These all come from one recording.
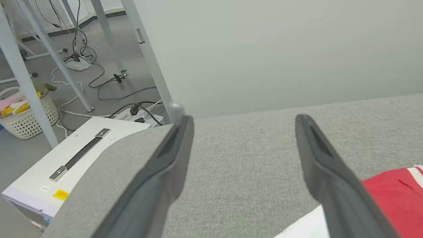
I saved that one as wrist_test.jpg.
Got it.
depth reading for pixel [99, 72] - 1.689 m
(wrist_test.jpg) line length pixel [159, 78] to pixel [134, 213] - 0.616 m
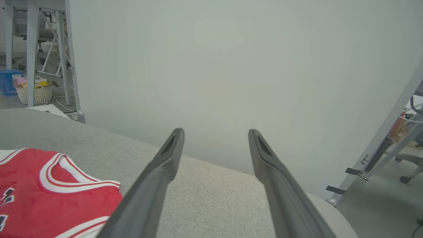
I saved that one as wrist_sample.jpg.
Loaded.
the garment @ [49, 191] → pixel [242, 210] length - 0.346 m
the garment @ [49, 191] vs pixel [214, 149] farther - pixel [214, 149]
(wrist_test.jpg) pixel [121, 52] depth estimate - 1.909 m
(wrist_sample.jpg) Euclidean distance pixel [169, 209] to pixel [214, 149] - 0.369 m
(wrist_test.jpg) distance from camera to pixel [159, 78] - 0.661 m
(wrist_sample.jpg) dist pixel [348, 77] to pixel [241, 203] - 0.454 m
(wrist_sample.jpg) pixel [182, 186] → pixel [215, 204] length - 0.079 m
